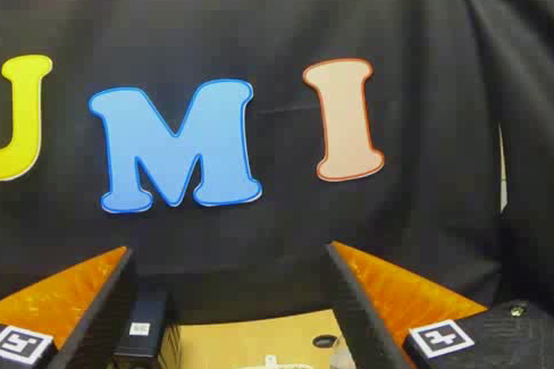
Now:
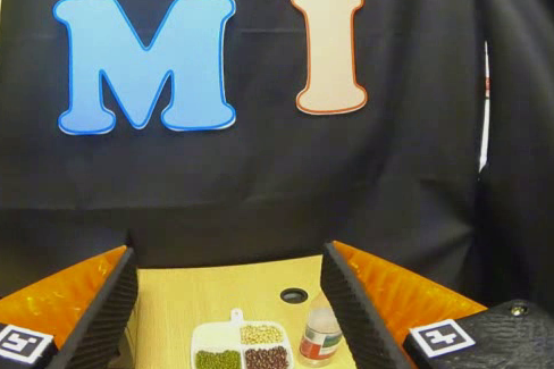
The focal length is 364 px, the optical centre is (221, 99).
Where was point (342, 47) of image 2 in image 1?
[356, 116]
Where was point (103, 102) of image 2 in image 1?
[140, 184]
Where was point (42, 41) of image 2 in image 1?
[81, 131]
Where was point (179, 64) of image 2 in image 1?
[207, 147]
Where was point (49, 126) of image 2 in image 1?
[93, 206]
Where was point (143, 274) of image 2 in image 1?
[185, 327]
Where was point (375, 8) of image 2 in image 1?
[383, 74]
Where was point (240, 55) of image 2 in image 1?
[261, 134]
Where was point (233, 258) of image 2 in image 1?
[269, 313]
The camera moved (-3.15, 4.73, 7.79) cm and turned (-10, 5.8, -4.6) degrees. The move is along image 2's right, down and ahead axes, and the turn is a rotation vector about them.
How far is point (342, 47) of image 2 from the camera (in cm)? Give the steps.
Match in image 1: (356, 116)
Lens distortion: too large to triangulate
Depth by eye: about 73.2 cm
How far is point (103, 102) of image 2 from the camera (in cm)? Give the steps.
Match in image 1: (140, 184)
Lens distortion: too large to triangulate
Depth by eye: about 65.2 cm
